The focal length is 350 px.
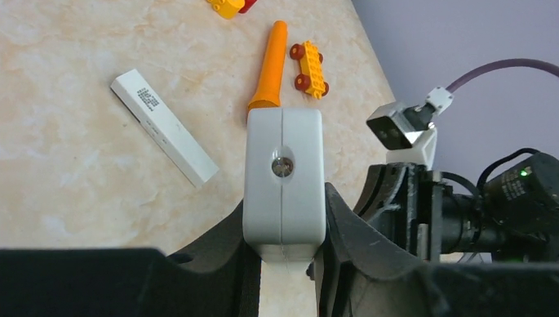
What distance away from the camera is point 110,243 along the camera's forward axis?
0.35 m

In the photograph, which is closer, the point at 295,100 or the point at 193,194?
the point at 193,194

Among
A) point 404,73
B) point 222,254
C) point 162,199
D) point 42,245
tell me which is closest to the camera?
point 222,254

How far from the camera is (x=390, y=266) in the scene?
0.07 meters

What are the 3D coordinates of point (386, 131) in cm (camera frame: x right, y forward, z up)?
(10.2, 33.2, 2.6)

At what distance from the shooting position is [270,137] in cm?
9.3

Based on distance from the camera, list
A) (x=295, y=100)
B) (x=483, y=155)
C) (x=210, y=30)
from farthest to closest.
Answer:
(x=483, y=155), (x=295, y=100), (x=210, y=30)

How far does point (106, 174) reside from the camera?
1.221ft

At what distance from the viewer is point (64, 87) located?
14.71 inches

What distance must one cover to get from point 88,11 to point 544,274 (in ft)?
1.63

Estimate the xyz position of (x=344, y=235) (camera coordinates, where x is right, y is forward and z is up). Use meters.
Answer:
(0.017, 0.091, -0.020)

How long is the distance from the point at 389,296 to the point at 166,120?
392 millimetres

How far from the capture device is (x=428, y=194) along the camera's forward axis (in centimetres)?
29.8

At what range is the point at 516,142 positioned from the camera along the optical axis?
73.0cm

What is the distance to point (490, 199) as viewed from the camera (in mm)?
306

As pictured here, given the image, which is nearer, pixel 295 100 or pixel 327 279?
pixel 327 279

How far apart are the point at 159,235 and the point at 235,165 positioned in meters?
0.14

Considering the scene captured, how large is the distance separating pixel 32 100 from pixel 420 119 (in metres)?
0.37

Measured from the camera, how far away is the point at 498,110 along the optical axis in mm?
742

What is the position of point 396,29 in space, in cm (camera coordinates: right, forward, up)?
(29.7, 87.2, 32.9)

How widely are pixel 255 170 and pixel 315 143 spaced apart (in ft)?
0.06

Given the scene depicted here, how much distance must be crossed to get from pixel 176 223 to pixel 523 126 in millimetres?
716
